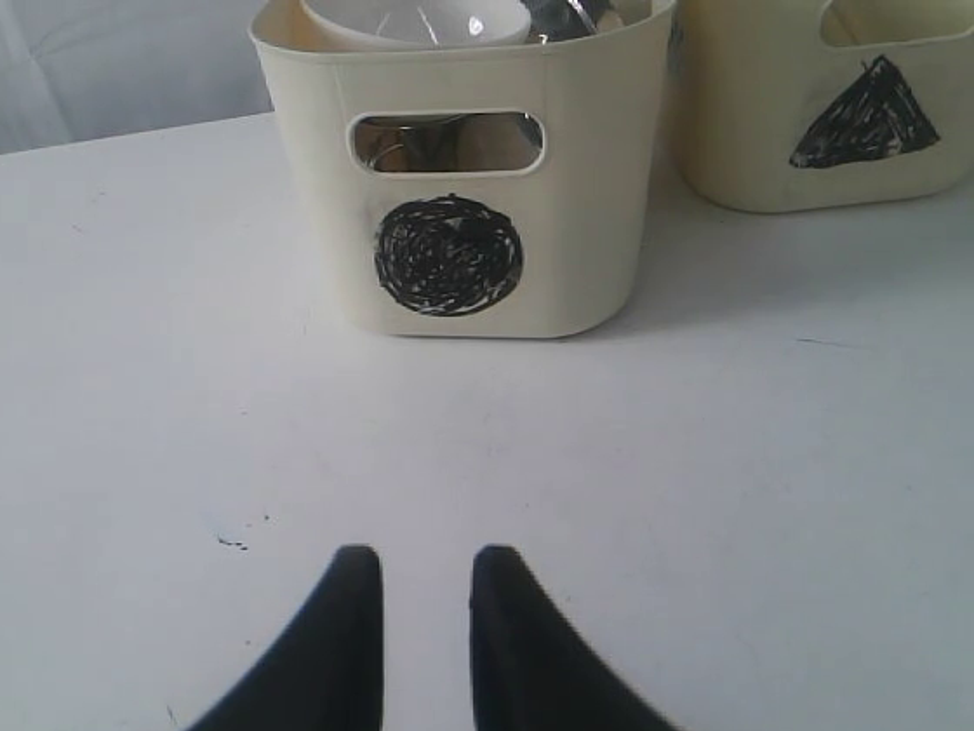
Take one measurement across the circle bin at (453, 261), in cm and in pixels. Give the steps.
Physical size ≈ 15.9 cm
Opposite edges: (293, 168), (649, 168)
Size in the image = 649 − 293 = 356 px
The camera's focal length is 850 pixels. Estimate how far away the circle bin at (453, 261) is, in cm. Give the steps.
Depth = focal length × physical size ÷ size in the image = 850 × 15.9 ÷ 356 = 38.0 cm
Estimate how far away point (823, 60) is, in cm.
43.2
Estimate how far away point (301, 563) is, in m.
0.340
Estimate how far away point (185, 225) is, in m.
0.584
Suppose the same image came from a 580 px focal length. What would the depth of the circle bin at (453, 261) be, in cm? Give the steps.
Depth = focal length × physical size ÷ size in the image = 580 × 15.9 ÷ 356 = 25.9 cm
